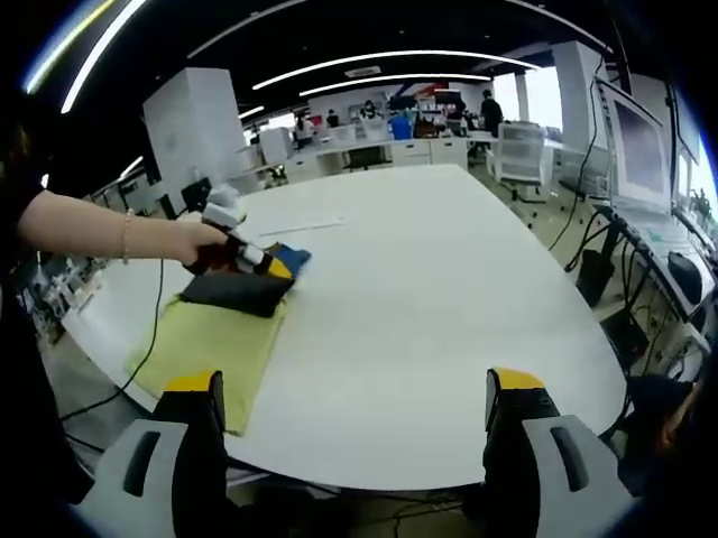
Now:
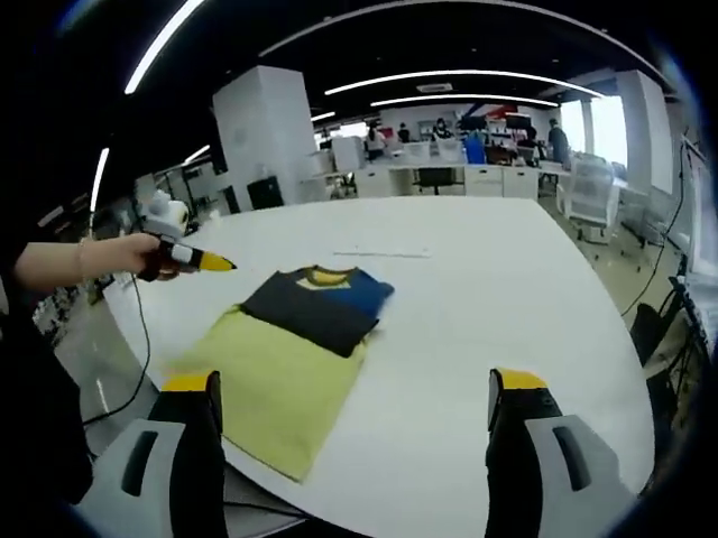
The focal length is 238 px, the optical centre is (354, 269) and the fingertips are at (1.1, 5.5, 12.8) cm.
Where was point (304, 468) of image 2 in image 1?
[243, 422]
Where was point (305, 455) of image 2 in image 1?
[242, 410]
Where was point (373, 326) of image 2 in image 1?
[290, 287]
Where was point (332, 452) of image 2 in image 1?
[268, 406]
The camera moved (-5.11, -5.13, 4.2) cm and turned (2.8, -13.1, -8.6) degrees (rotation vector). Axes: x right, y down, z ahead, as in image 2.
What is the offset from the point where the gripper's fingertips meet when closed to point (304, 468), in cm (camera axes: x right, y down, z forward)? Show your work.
Same point in image 1: (243, 422)
Lens distortion: too large to triangulate
Estimated depth ≈ 20.0 cm
Right of the camera ≈ -5.9 cm
Down from the camera ≈ 23.2 cm
From the fingertips = (right, down, depth) - fingertips = (-5.9, 23.2, 20.0) - (1.1, 5.5, 12.8) = (-7.0, 17.7, 7.2) cm
Between the fingers? no
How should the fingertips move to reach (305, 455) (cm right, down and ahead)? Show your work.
Same point in image 1: (242, 410)
Lens distortion: too large to triangulate
Estimated depth ≈ 21.6 cm
Right of the camera ≈ -5.9 cm
Down from the camera ≈ 22.3 cm
From the fingertips = (right, down, depth) - fingertips = (-5.9, 22.3, 21.6) - (1.1, 5.5, 12.8) = (-7.0, 16.8, 8.8) cm
Between the fingers? no
